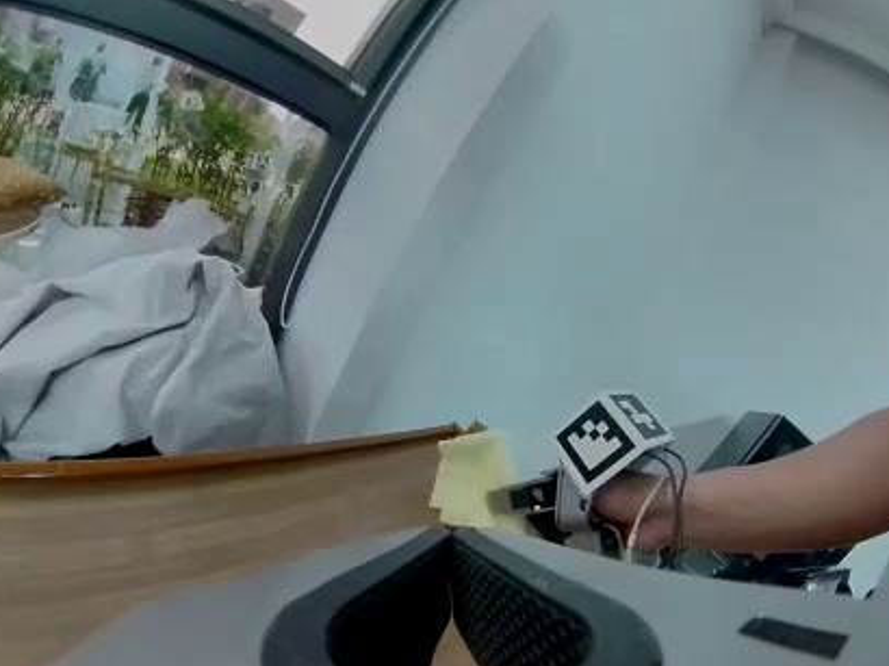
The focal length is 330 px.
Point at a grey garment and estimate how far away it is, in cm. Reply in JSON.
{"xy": [144, 346], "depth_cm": 36.8}
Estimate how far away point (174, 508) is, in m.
0.201
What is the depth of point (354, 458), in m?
0.361
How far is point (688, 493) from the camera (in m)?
0.217
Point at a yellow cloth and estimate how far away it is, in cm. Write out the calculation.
Position in the image: (475, 465)
Endpoints: (432, 497), (517, 479)
Span in pixels = sqrt((517 - 432)^2 + (497 - 479)^2) = 87 px
Real span ≈ 10.0 cm
Distance = focal length * real span / span in pixels = 330 * 10.0 / 87 = 37.9 cm
